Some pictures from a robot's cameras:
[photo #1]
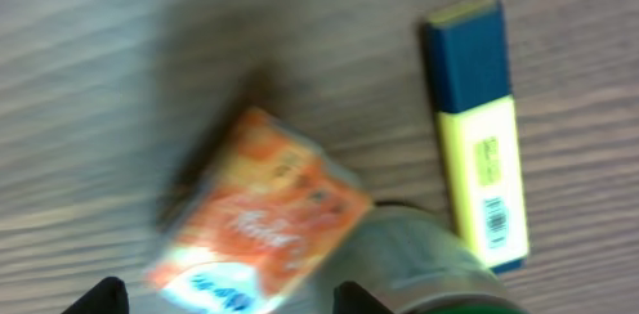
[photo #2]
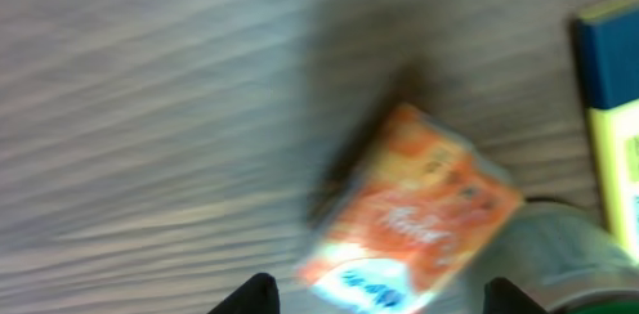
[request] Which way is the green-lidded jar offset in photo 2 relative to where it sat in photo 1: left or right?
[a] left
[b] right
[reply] b
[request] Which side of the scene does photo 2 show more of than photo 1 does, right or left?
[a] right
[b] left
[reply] b
